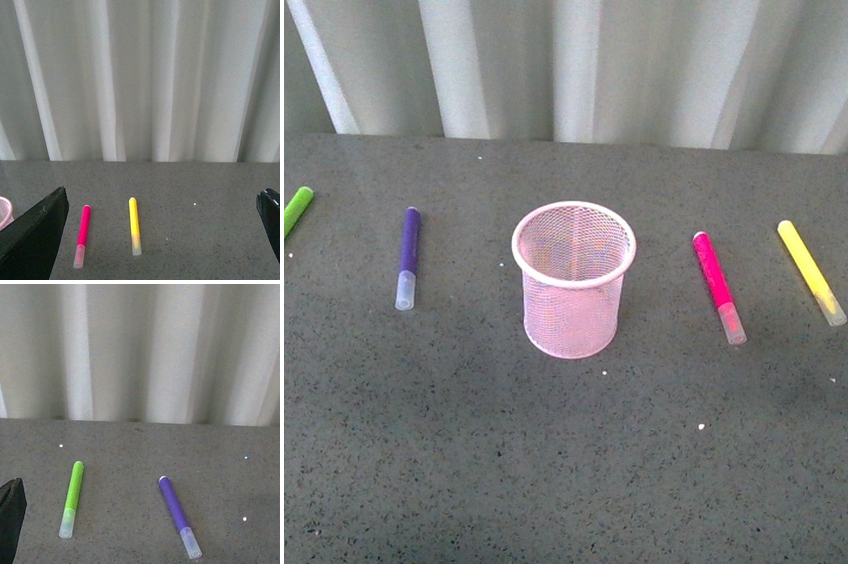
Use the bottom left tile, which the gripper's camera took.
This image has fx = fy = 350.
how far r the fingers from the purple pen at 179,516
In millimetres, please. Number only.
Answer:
374
